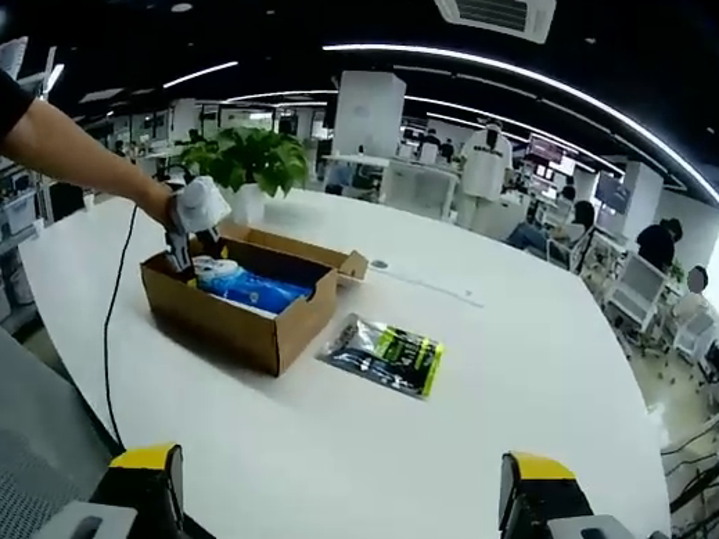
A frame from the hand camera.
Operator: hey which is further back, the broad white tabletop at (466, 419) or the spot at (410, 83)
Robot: the spot at (410, 83)
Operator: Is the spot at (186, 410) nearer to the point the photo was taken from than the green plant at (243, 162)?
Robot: yes
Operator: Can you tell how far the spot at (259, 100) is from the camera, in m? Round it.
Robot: about 5.34 metres
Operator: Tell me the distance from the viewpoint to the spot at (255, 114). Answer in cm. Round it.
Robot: about 544 centimetres
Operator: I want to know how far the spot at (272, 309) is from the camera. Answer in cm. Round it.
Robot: about 39 centimetres
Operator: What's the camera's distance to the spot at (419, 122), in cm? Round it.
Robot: about 571 centimetres
